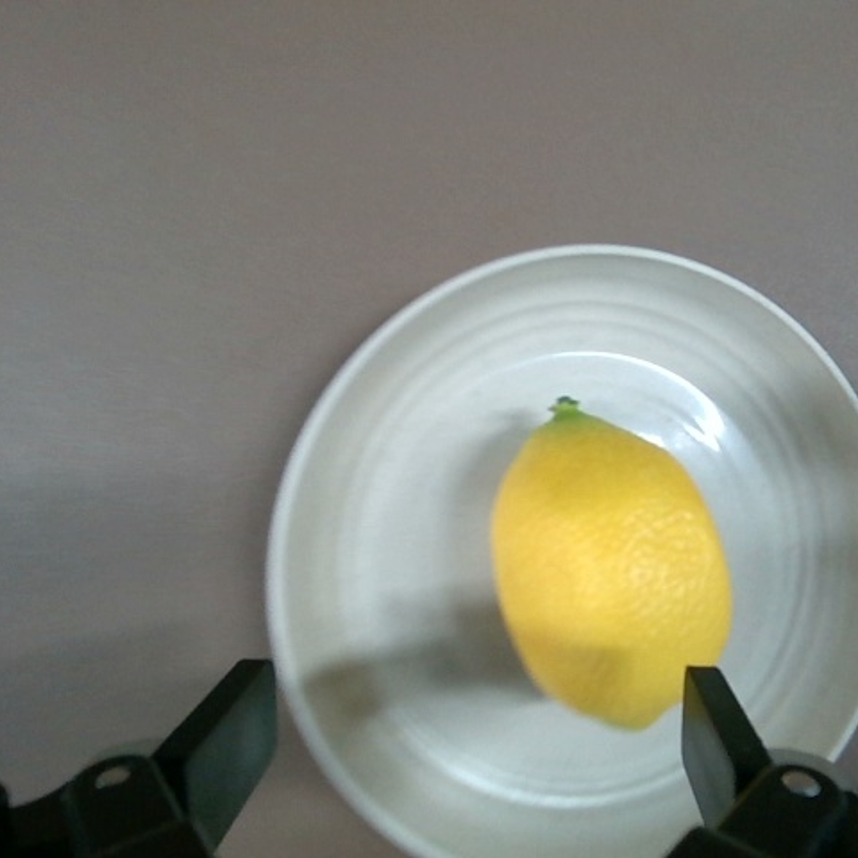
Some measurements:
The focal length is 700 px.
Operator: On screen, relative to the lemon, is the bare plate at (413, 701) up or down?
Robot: down
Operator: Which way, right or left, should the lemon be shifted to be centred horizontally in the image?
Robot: left
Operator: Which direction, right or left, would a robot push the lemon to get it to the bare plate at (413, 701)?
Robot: left
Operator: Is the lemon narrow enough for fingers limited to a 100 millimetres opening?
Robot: yes
